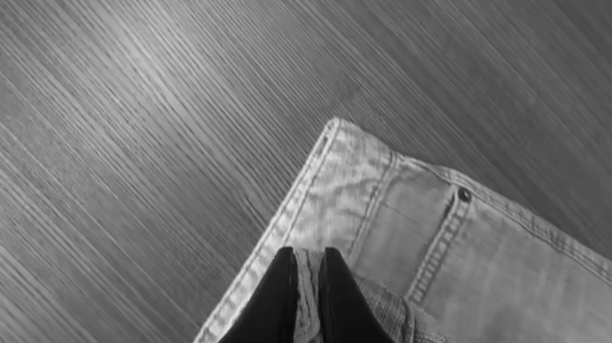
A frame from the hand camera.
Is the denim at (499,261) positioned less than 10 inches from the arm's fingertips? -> Yes
